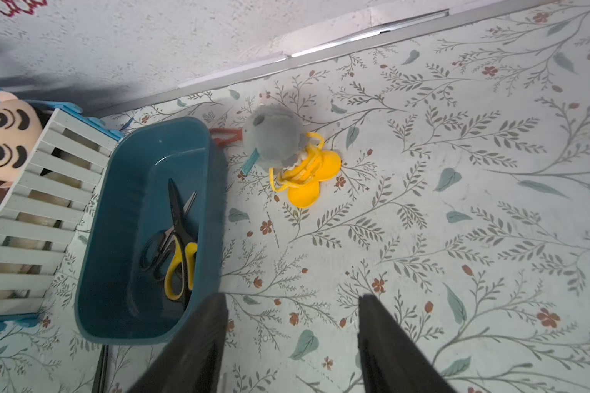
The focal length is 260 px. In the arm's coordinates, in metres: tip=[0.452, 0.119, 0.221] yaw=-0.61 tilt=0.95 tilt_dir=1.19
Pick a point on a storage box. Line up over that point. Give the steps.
Storage box: at (111, 217)
Where the gripper would land: (350, 303)
Offset right in the picture ≈ -0.305 m
Offset up in the picture ≈ 0.094 m
Picture right, in the arm's axes = (cos(yaw), sin(yaw)) = (cos(-0.61), sin(-0.61)) = (0.820, -0.573)
Picture up, in the arm's axes = (-sin(yaw), cos(yaw)) = (0.573, 0.820)
Move = offset right * picture right + offset up * picture up = -0.305 * (0.820, -0.573) + 0.094 * (0.573, 0.820) = (-0.196, 0.252) m
New position = tip + move = (0.452, 0.119) + (-0.196, 0.252) = (0.256, 0.371) m
Distance to move = sqrt((-0.196)^2 + 0.252^2) = 0.319 m
Already lined up (within 0.02 m)? 0.319 >= 0.02, so no
